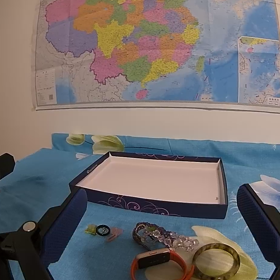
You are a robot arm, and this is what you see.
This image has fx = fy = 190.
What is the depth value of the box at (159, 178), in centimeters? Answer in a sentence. From the look of it, the box at (159, 178) is 41 centimeters from the camera.
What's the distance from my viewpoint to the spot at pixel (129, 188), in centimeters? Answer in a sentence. The camera sees the spot at pixel (129, 188) at a depth of 38 centimeters.
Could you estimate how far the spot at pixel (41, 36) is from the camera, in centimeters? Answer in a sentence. From where the picture was taken, the spot at pixel (41, 36) is about 62 centimeters away.
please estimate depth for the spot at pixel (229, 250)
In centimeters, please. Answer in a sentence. The range from the camera to the spot at pixel (229, 250) is 19 centimeters.
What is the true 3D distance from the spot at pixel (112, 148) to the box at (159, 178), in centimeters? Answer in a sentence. The real-world distance between the spot at pixel (112, 148) and the box at (159, 178) is approximately 24 centimeters.
